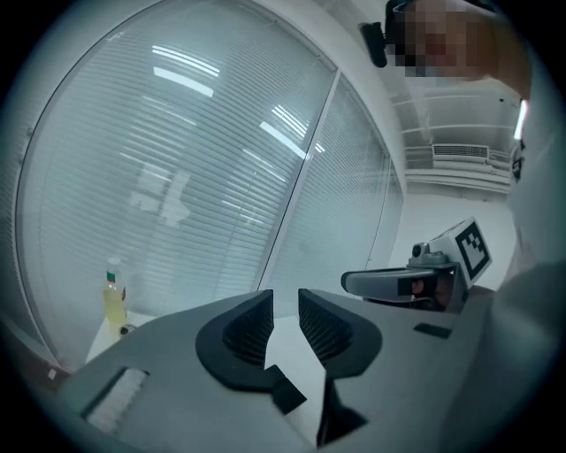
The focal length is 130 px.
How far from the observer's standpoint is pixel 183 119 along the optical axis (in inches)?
11.21

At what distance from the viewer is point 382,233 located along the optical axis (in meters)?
1.289

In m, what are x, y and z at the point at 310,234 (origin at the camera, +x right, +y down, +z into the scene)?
(0.134, 0.040, 0.653)

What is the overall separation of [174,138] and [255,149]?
0.267 meters

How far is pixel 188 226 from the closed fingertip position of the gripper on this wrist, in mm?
399

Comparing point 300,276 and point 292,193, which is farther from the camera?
point 300,276

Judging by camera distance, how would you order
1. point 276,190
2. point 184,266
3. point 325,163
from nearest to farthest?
point 184,266 → point 276,190 → point 325,163

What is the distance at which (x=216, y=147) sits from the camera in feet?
1.197

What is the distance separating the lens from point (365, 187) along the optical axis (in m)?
0.909

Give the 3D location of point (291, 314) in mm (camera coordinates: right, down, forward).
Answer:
(43, 508, 682)

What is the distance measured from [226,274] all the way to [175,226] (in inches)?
9.74

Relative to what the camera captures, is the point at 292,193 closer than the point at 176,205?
No

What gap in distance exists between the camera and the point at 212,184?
1.262ft

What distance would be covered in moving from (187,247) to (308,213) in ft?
1.655

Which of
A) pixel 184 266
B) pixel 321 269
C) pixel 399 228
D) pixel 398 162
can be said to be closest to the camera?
pixel 184 266

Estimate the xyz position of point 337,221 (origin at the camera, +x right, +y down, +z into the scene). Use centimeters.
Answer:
(31.8, -2.6, 76.0)

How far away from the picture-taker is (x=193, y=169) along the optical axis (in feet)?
1.121

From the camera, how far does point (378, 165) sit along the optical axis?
1.031 metres

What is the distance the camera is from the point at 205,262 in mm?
410

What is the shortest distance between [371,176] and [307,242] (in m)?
0.848

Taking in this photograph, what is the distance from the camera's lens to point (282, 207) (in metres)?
0.544

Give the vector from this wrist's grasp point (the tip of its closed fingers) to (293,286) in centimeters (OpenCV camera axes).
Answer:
(4.0, 25.9, 54.4)

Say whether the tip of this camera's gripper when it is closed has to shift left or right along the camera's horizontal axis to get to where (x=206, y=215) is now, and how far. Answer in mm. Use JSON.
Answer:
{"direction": "left", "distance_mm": 255}

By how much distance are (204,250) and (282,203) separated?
13.51 inches

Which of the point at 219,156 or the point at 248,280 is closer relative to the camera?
the point at 219,156

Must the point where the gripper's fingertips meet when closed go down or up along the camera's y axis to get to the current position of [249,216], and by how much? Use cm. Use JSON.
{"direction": "up", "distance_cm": 8.9}

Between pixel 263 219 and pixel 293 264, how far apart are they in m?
0.271
